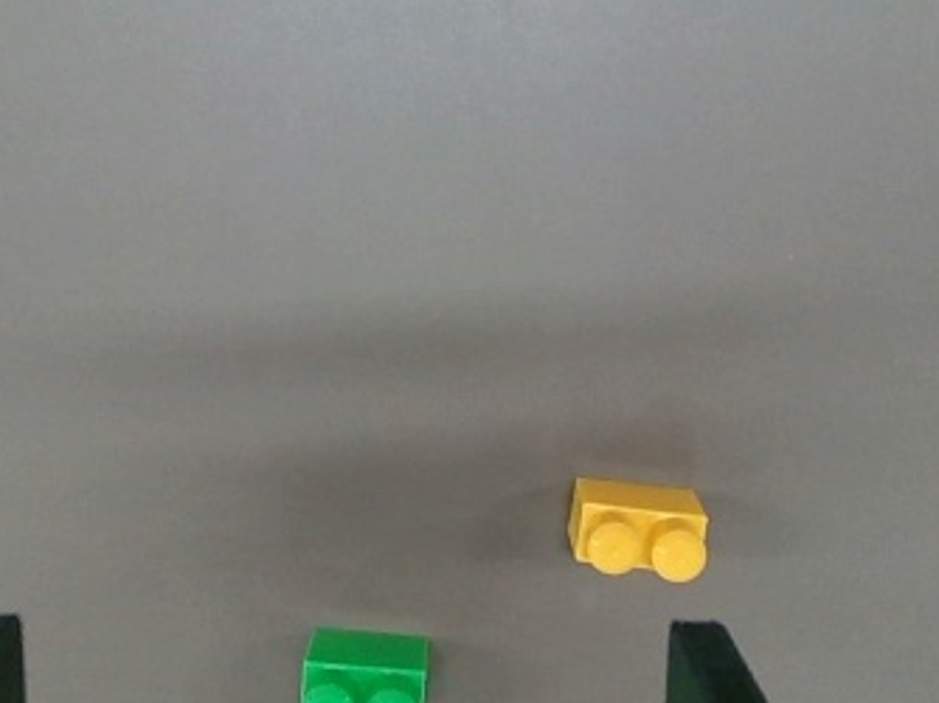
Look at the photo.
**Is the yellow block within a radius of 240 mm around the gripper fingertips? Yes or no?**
No.

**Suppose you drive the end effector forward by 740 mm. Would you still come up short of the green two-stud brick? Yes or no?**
No.

